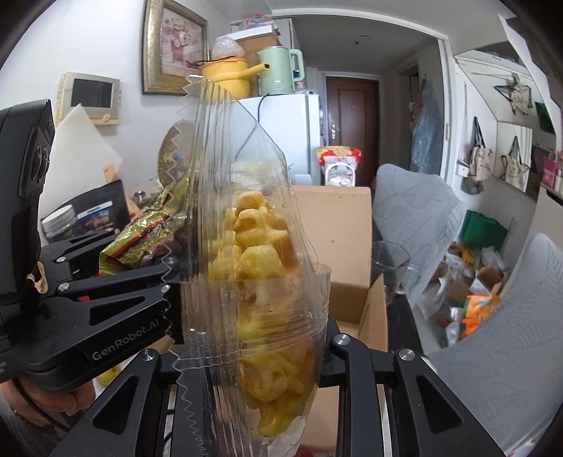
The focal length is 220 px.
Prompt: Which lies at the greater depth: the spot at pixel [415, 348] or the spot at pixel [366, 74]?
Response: The spot at pixel [366, 74]

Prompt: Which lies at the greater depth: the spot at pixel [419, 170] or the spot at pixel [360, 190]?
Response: The spot at pixel [419, 170]

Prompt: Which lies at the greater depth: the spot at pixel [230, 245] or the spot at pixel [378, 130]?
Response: The spot at pixel [378, 130]

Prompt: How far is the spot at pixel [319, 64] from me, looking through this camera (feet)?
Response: 7.7 feet

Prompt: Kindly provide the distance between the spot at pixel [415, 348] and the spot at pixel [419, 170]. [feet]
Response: 6.1 feet

